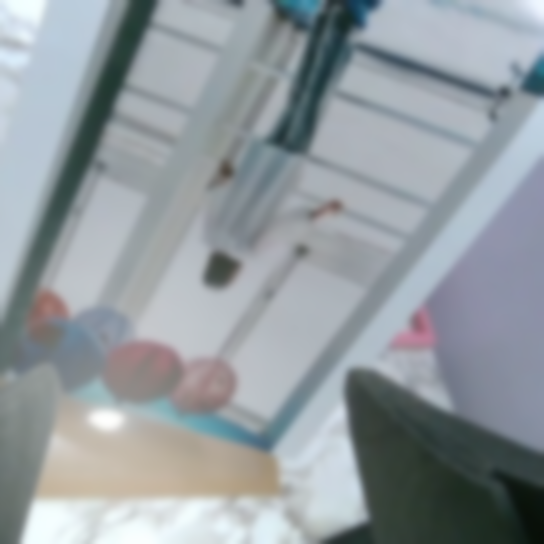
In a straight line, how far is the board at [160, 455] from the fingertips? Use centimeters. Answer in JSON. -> {"result_cm": 34.5}
